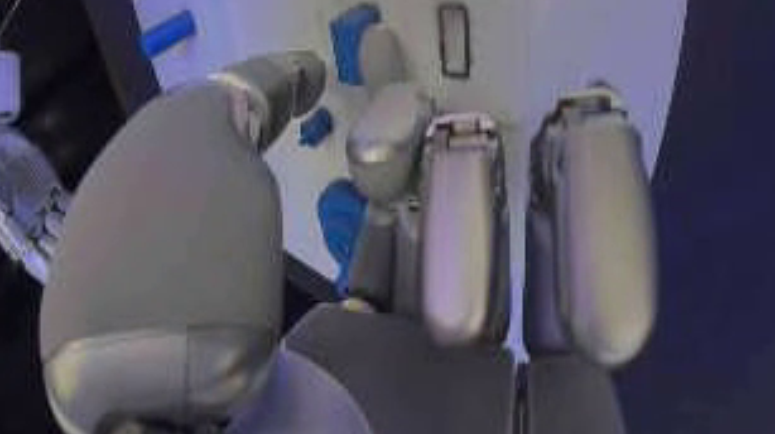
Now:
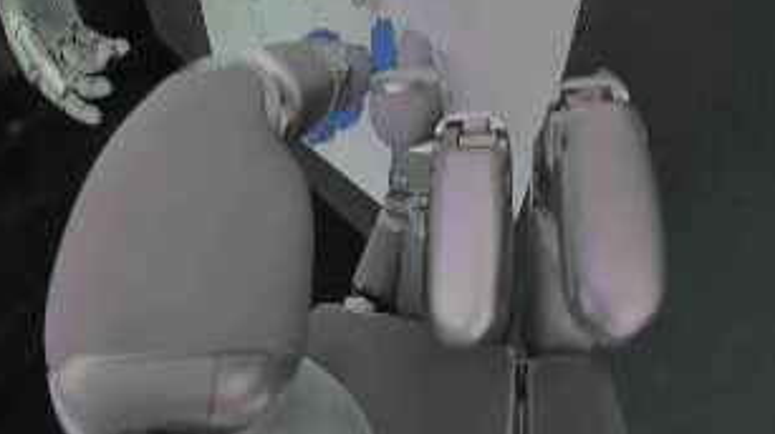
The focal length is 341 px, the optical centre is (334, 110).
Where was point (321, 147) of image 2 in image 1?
hidden
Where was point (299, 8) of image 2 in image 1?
[314, 161]
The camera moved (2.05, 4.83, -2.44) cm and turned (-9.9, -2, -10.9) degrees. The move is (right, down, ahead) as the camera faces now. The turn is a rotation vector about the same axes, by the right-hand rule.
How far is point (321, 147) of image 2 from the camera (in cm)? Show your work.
Same point in image 1: hidden, so can't triangulate
Depth: about 31.4 cm
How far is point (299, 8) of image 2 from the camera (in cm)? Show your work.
Same point in image 1: (314, 161)
Lens distortion: too large to triangulate
Depth: about 25.5 cm
